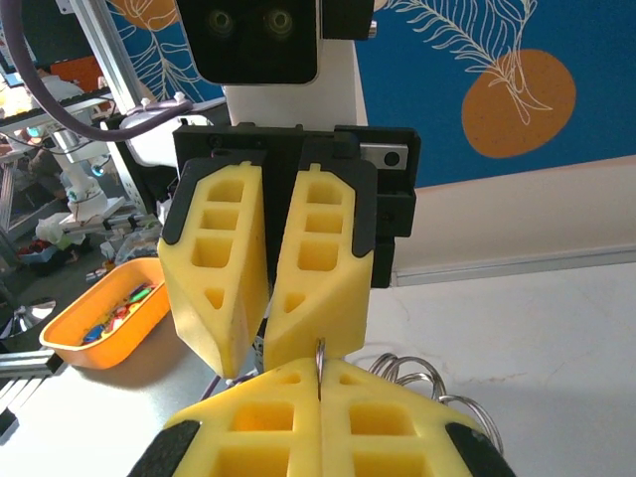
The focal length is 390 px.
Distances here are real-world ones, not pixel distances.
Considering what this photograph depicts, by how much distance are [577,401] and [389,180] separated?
0.423 m

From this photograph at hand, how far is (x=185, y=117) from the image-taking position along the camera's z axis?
306 mm

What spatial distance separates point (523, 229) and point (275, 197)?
2.184ft

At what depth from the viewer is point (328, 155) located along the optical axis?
13.1cm

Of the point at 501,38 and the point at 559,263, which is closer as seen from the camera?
the point at 501,38

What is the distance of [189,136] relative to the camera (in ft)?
0.467

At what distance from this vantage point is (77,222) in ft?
3.951

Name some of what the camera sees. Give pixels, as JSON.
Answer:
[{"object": "keyring", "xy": [422, 377]}]

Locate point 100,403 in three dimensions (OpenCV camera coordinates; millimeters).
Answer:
(-324, 249, 582)

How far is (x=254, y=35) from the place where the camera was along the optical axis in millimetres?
124

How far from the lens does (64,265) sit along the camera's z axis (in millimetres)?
3045

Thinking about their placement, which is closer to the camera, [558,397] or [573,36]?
[558,397]

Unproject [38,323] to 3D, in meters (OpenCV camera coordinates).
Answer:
(-1.721, 0.526, 2.395)

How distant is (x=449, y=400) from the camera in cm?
44.8

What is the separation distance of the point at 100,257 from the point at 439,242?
116.76 inches

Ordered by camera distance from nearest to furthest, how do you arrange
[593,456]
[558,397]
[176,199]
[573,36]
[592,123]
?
1. [176,199]
2. [593,456]
3. [558,397]
4. [573,36]
5. [592,123]

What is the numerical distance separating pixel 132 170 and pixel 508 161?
1.824ft

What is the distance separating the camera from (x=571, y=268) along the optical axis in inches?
24.09
